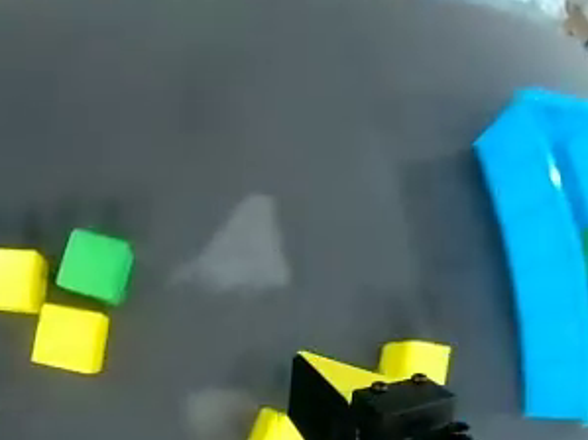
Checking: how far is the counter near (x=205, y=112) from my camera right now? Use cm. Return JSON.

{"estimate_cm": 25.5}

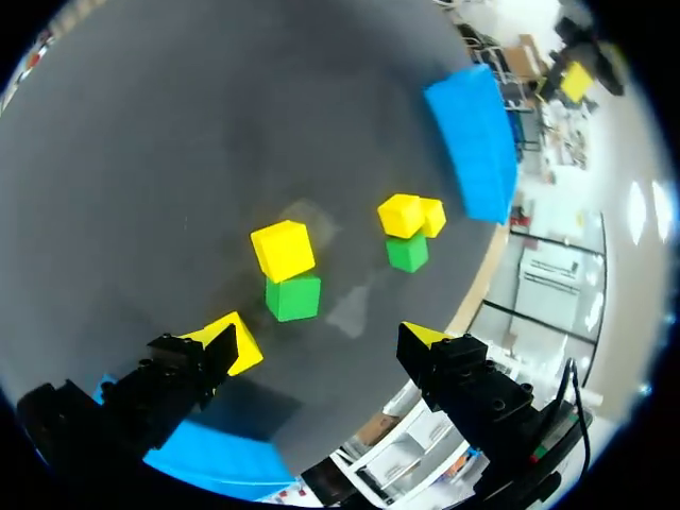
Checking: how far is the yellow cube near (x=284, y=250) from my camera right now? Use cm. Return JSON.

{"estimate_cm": 13.5}

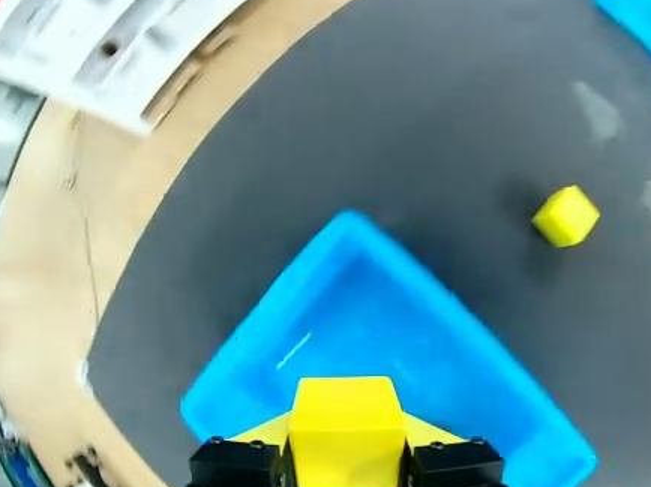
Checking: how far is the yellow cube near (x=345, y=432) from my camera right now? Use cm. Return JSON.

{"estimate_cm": 8.2}

